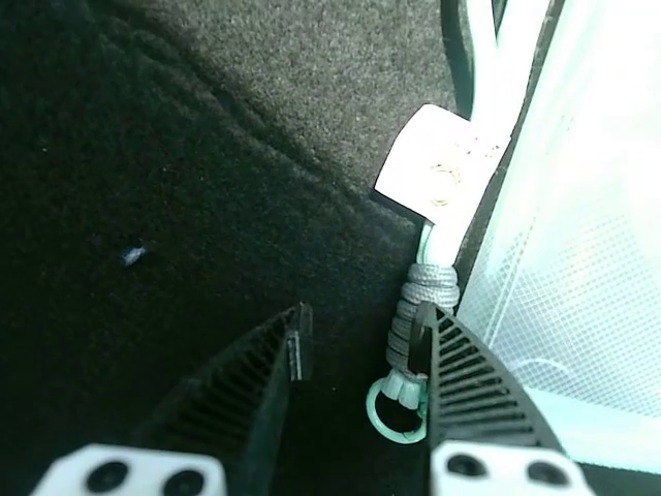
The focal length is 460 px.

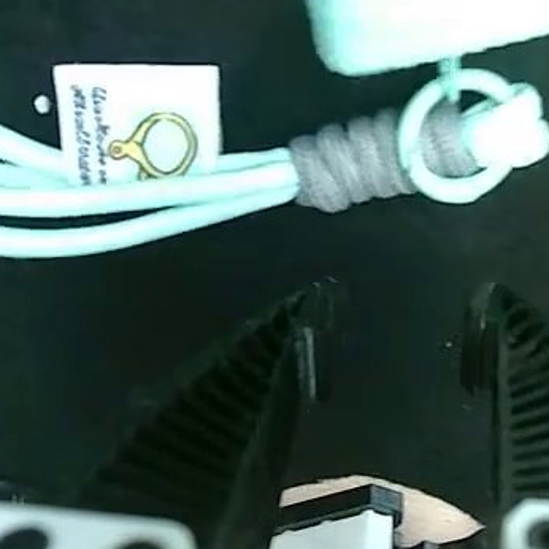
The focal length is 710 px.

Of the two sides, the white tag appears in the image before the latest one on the right.
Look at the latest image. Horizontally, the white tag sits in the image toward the left.
